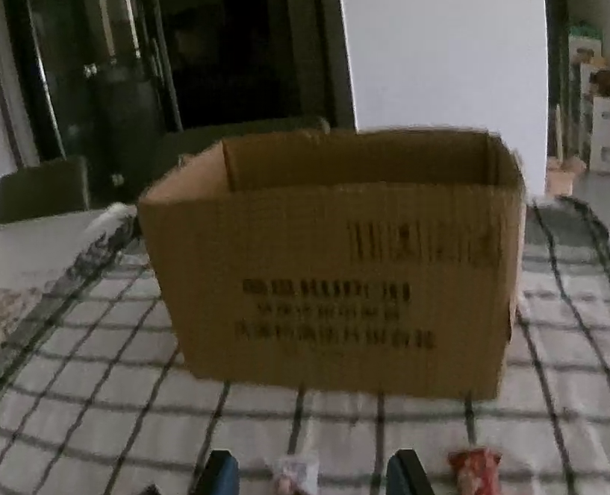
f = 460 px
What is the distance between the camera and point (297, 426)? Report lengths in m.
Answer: 0.29
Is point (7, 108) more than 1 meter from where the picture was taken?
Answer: yes
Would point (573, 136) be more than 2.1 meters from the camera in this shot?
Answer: yes
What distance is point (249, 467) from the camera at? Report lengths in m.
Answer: 0.26
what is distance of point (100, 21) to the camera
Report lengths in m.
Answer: 1.57
